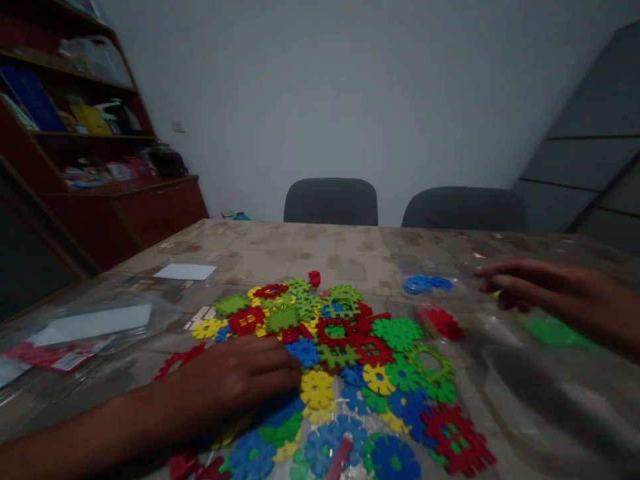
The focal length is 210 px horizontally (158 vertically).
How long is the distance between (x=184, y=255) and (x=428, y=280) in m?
0.58

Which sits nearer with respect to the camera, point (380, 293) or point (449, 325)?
point (449, 325)

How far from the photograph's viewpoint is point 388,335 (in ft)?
1.01

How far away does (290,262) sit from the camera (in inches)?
19.97

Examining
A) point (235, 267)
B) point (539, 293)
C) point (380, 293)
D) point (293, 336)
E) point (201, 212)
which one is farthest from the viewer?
point (201, 212)

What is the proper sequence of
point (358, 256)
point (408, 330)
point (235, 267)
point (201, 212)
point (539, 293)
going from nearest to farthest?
point (539, 293) → point (408, 330) → point (235, 267) → point (358, 256) → point (201, 212)

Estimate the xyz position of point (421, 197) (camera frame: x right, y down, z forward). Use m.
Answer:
(0.366, -0.209, 0.769)

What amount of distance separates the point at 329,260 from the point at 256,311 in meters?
0.23

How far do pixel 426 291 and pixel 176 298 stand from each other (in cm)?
46.3

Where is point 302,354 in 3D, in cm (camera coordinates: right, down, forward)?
(-2.3, 19.2, 26.9)

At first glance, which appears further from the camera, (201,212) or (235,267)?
(201,212)

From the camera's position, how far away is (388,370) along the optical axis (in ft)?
0.86

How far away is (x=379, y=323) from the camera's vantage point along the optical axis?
12.93 inches

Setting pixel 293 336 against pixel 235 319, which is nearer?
pixel 293 336

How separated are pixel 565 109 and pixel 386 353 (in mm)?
2135

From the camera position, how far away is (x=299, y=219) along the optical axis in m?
0.86

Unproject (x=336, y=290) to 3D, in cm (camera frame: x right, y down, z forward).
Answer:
(2.9, 11.9, 38.2)

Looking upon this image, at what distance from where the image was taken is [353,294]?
37.8 centimetres

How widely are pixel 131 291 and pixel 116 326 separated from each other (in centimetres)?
10.0

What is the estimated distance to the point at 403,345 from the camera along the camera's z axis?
29.3cm

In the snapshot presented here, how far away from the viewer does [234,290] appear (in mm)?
408

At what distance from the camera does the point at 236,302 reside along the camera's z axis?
0.37 m

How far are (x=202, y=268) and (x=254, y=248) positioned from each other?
0.445 feet
